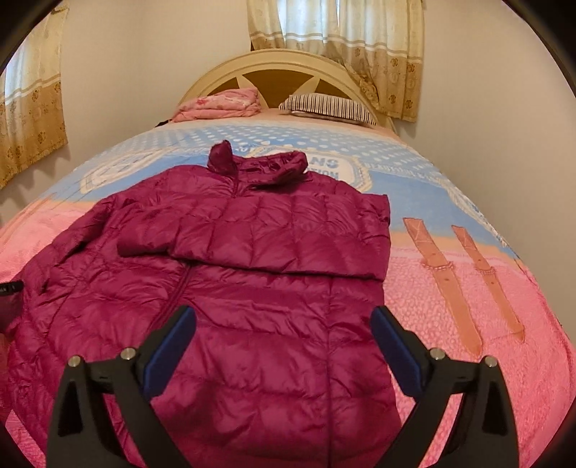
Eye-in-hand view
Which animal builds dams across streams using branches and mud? Beavers build dams from branches and mud.
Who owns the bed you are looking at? I can't tell from a photo.
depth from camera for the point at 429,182 ~0.516 m.
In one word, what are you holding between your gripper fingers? Nothing.
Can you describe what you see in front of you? A magenta puffy jacket is spread out on a bed with a patterned pink and blue cover, with curtains behind and my two black gripper fingers in the foreground.
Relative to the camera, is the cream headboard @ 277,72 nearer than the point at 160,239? Nope.
